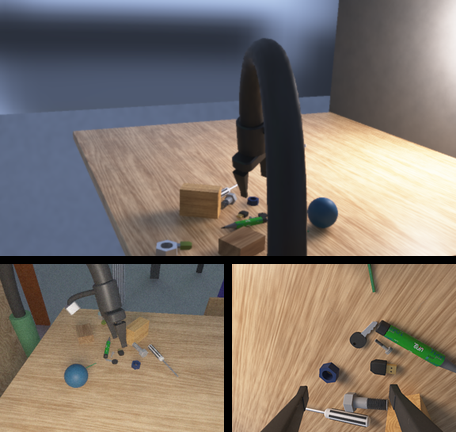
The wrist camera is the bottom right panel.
(1) Say how far the USB stick at x=382, y=367 is from the marker at x=414, y=346.
Solution: 4.8 cm.
(2) the camera and the marker at x=414, y=346 less than 12 cm apart?
Solution: No.
(3) Is the screwdriver at x=344, y=416 more in the foreground than the surface at x=234, y=420?
Solution: Yes.
(4) In terms of depth, which comes first from the camera: the bolt at x=384, y=347 or the nut at x=327, y=375?
Solution: The bolt.
(5) Give me the range from the camera to the USB stick at x=382, y=367.
Solution: 20.2 cm.
(6) What is the distance between the surface at x=423, y=272 and the bolt at x=384, y=347, measured point to point?
Solution: 8.4 cm.
